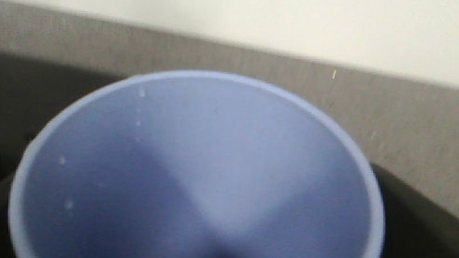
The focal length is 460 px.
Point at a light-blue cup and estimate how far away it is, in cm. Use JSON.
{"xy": [180, 188], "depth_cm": 17.1}
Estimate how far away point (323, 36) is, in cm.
45.9
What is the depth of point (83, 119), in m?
0.153
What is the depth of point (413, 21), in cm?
44.1
